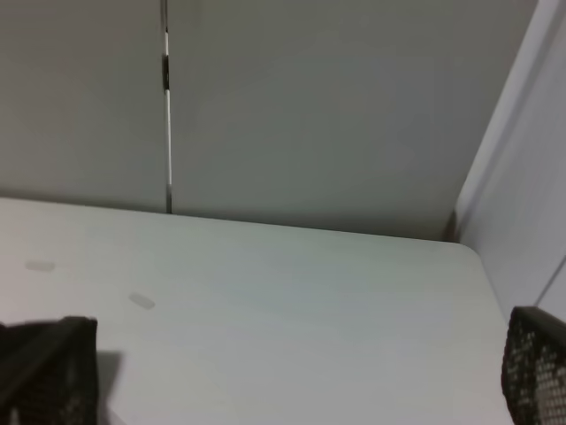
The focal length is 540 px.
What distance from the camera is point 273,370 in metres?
0.554

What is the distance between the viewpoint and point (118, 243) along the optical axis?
0.677 m

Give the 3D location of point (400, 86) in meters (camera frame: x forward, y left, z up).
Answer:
(0.645, -0.137, 0.151)

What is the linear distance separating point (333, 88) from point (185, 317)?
31.6 centimetres

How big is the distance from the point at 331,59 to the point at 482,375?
1.263 feet

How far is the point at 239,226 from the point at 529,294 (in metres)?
0.368

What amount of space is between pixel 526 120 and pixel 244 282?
1.290 ft

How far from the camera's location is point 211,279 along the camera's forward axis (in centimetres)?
64.9

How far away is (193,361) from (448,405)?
0.261 meters

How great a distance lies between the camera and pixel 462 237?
0.805 m

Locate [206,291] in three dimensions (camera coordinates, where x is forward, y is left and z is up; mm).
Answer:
(631, 92, -92)

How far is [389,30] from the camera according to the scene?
1.964ft

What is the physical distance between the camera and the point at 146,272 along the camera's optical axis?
2.114ft

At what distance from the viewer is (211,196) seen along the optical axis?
73.6 centimetres

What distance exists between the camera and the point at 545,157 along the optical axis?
0.615 m

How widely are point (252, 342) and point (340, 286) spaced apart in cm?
14.3

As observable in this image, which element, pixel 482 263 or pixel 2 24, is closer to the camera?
pixel 2 24

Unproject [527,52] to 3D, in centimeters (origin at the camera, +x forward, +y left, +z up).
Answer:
(65.0, -28.9, 19.1)

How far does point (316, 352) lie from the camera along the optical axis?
57.8 cm

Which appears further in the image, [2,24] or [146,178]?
[146,178]
